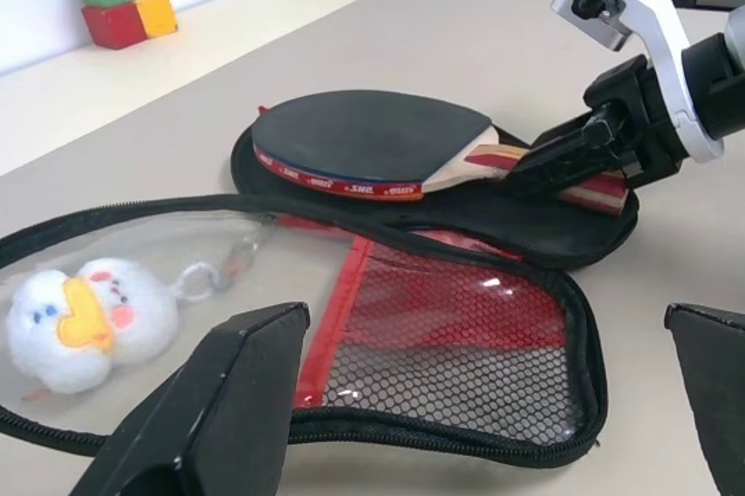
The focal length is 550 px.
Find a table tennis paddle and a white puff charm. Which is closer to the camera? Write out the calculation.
Table tennis paddle: at (359, 143), depth ≈ 34.9 cm
White puff charm: at (106, 317), depth ≈ 23.4 cm
Depths: 23.4 < 34.9
Closer: white puff charm
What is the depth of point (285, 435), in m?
0.089
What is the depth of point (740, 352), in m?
0.080
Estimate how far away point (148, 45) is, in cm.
60.0
